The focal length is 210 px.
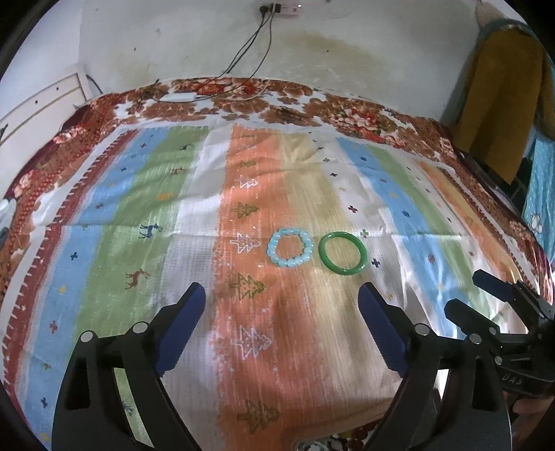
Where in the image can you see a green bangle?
(343, 254)

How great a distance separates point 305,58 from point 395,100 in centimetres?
52.8

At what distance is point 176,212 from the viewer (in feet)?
0.980

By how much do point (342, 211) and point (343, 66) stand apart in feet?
2.711

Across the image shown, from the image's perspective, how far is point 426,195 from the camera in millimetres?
492

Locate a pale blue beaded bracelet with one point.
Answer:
(290, 248)

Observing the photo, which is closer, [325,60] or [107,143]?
[107,143]

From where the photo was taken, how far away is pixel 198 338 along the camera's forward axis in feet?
0.606

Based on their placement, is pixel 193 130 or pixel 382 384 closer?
pixel 382 384

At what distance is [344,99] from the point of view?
0.812 m

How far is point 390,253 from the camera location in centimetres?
31.5

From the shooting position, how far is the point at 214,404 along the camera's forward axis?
0.140 m

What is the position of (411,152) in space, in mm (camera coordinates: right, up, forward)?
(540, 316, 723)

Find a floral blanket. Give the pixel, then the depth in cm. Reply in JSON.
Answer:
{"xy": [353, 116], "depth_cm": 75.6}

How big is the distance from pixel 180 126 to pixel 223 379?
1.992 feet

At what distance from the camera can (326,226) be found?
33.1 centimetres

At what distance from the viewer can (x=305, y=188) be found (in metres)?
0.393

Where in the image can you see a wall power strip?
[277, 8]

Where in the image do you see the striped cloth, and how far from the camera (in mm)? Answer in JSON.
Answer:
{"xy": [173, 215], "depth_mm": 293}

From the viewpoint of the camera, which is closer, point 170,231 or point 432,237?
point 170,231

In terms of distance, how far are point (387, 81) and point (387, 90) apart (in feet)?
0.172

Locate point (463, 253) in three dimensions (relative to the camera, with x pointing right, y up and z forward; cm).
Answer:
(42.4, -5.6, 35.8)
